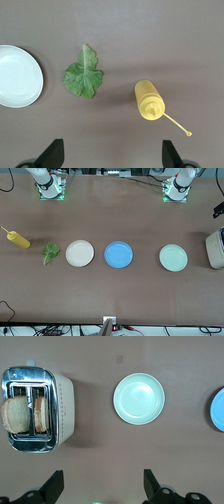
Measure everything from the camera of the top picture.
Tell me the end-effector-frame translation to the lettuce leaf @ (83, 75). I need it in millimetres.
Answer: 120mm to the left / 39mm up / 371mm forward.
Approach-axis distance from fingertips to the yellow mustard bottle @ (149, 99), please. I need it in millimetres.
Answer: 229mm.
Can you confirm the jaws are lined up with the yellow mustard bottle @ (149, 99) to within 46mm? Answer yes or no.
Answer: No.
